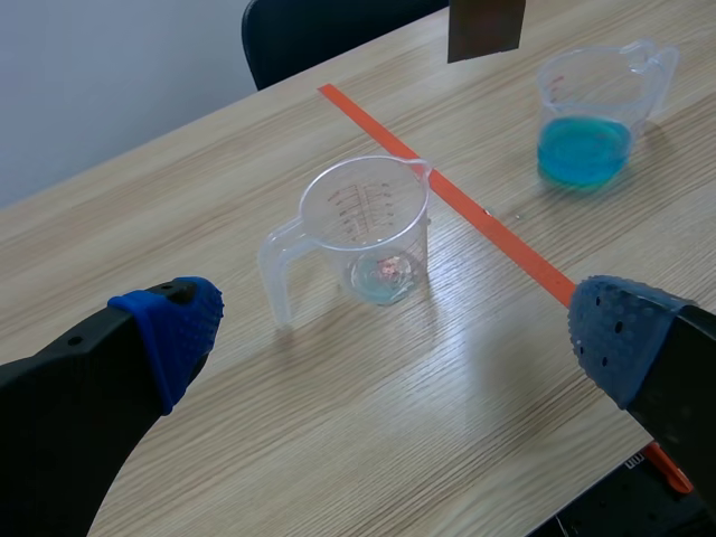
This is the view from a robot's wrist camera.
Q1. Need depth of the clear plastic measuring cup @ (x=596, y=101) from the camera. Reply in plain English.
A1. 40.3 cm, roughly.

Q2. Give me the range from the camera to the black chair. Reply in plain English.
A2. About 66.7 cm.

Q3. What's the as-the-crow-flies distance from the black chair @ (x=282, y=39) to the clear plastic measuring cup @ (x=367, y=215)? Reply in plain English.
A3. They're about 44.9 cm apart.

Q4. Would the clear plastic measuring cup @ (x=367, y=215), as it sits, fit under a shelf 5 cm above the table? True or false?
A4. false

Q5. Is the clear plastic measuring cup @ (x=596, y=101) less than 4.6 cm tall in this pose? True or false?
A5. false

